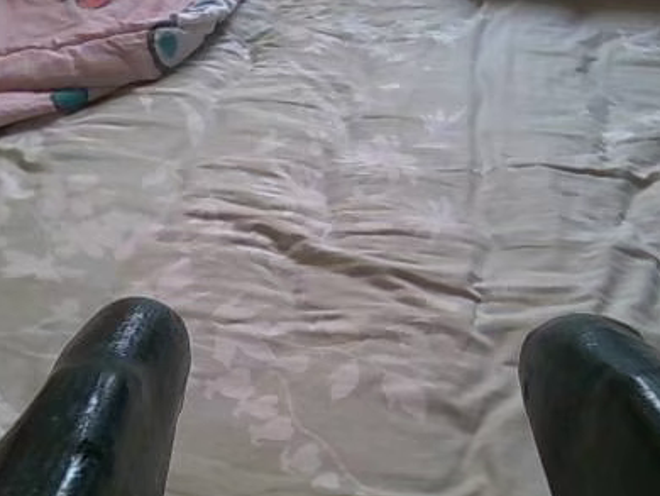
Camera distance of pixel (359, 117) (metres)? 0.757 metres
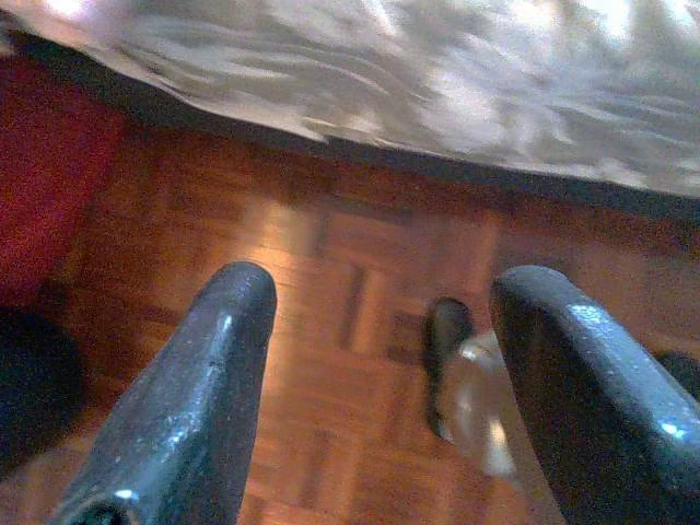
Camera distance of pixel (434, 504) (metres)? 0.649 metres
